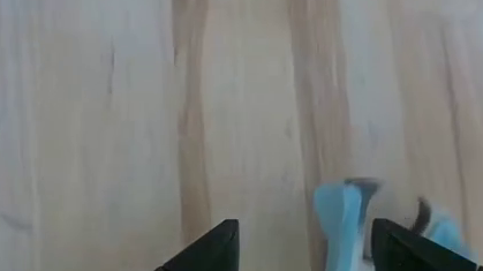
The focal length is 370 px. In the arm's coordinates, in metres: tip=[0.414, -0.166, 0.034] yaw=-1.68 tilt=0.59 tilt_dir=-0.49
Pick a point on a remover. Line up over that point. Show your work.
Remover: at (349, 257)
Where the gripper would land: (276, 233)
Offset right in the picture ≈ 0.024 m
Offset up in the picture ≈ -0.008 m
Picture right, in the arm's axes = (cos(yaw), sin(yaw)) = (cos(-1.68), sin(-1.68)) = (-0.109, -0.994)
Picture up, in the arm's axes = (-sin(yaw), cos(yaw)) = (0.994, -0.109)
Move = offset right · picture right + offset up · picture up = 0.024 · (-0.109, -0.994) + (-0.008) · (0.994, -0.109) = (-0.011, -0.023) m
Goal = tip + move = (0.414, -0.166) + (-0.011, -0.023) = (0.403, -0.189) m
Length of the move = √((-0.011)² + (-0.023)²) = 0.025 m
Lined up before the move (within 0.02 m)? 0.025 ≥ 0.02, so no
